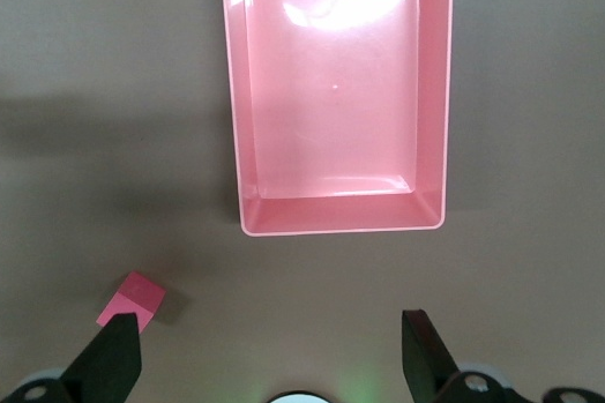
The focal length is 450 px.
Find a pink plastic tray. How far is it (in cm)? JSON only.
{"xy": [340, 25], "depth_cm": 56.4}
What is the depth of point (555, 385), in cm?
70.6
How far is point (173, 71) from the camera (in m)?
0.582
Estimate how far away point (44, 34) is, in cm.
57.2
